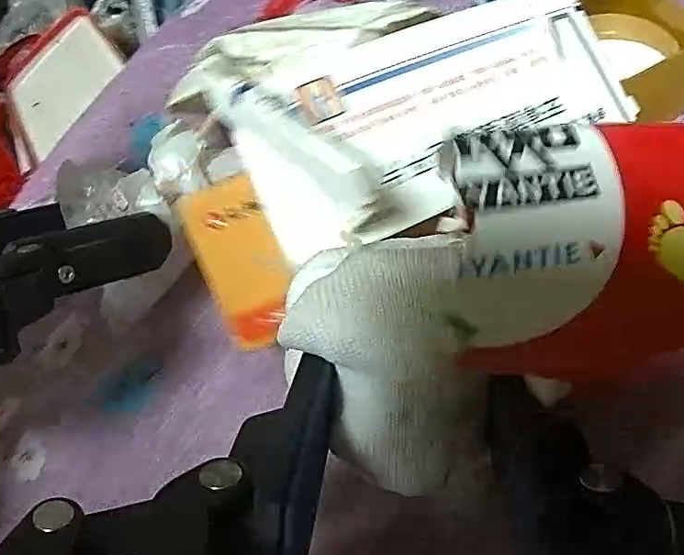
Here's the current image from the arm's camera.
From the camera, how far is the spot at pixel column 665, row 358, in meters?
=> about 0.085 meters
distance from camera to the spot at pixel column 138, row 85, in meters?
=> about 0.311 meters
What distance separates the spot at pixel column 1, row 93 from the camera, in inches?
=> about 34.9 inches
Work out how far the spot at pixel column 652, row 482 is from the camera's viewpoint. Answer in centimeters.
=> about 11.9 centimeters
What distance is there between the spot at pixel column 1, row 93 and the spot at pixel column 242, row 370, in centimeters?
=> about 100.6 centimeters
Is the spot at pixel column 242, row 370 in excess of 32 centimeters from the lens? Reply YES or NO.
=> NO
